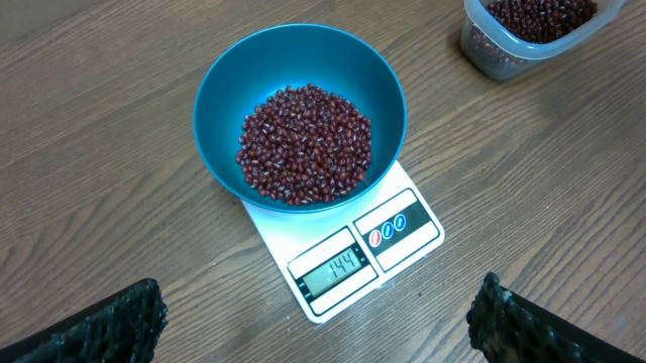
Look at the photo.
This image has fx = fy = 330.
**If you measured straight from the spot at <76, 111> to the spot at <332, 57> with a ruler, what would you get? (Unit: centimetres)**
30.4 centimetres

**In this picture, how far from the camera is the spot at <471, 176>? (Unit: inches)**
13.9 inches

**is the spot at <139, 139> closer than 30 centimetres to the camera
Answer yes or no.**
No

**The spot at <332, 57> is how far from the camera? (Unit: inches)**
12.1 inches

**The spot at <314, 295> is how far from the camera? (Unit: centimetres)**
29.7 centimetres

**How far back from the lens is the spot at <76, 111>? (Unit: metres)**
0.375 metres

